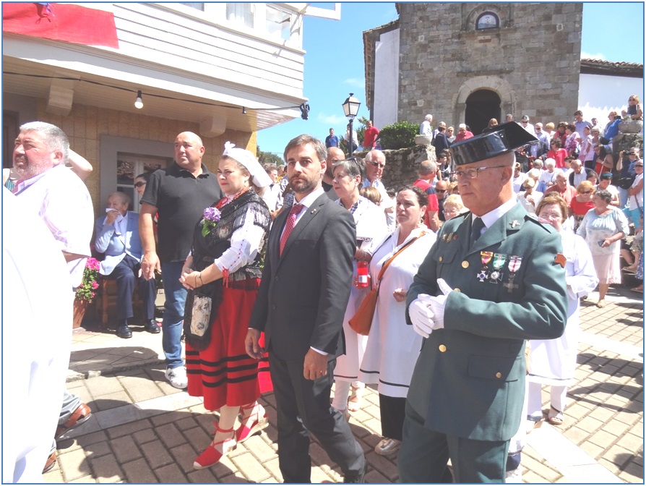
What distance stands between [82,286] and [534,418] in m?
5.28

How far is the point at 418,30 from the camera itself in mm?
20953

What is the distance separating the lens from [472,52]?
20703 mm

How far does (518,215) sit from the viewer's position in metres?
1.78

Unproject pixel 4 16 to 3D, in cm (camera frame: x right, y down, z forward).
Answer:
(-357, -253, 461)

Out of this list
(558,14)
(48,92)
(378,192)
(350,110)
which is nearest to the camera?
(378,192)

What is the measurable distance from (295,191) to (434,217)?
296cm

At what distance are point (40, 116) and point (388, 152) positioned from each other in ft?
36.6

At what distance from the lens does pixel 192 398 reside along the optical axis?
3.72m

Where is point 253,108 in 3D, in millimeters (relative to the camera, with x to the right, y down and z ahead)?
(-1164, -2249, 6852)

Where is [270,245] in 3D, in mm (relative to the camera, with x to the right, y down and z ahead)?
(-320, 15, 2506)

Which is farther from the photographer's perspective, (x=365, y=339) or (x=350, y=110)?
(x=350, y=110)

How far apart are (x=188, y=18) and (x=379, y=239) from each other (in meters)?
4.93

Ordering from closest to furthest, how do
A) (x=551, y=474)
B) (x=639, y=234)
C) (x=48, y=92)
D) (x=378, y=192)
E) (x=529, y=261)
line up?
(x=529, y=261) < (x=551, y=474) < (x=378, y=192) < (x=48, y=92) < (x=639, y=234)

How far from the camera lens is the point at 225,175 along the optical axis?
9.53 feet

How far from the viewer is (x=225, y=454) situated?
288 cm

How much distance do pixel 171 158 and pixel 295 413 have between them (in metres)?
6.00

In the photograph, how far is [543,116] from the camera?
65.6 feet

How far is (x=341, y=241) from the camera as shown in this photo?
7.44 feet

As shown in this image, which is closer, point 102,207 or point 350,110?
point 102,207

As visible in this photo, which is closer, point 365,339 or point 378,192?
point 365,339

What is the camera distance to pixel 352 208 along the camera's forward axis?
3623 mm

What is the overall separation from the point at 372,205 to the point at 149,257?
6.93ft
